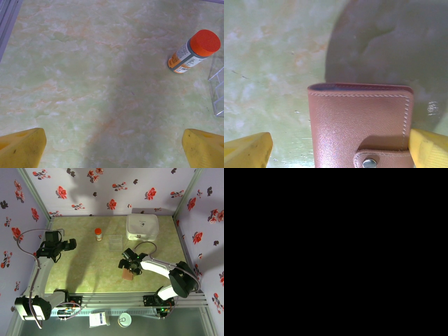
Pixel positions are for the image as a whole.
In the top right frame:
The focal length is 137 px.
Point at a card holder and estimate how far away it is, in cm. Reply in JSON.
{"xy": [360, 122], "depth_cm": 8.9}
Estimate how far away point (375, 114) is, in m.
0.09
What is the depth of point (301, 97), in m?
0.13
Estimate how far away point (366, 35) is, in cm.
9.9
